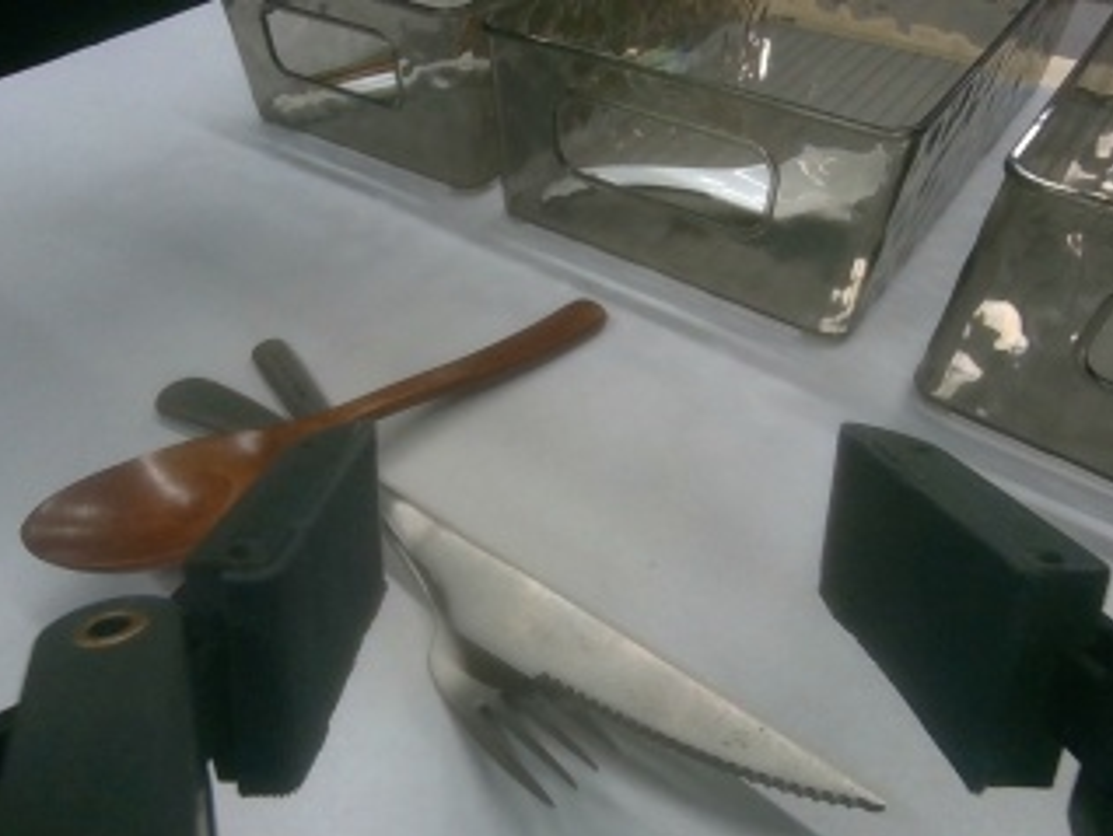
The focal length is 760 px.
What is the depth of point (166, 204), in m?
0.339
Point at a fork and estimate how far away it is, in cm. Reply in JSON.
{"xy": [502, 704], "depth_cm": 17.6}
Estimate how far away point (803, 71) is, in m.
0.398
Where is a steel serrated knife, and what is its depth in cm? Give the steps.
Pixel: (512, 617)
Endpoints: (599, 705), (636, 646)
Size in pixels = √((636 − 599)² + (705 − 646)²) = 70 px
Real size ≈ 1.5 cm
Depth = focal length × real size / size in pixels = 760 × 1.5 / 70 = 16.3 cm
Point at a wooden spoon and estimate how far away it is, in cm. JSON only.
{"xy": [134, 515], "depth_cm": 18.9}
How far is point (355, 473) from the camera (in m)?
0.090
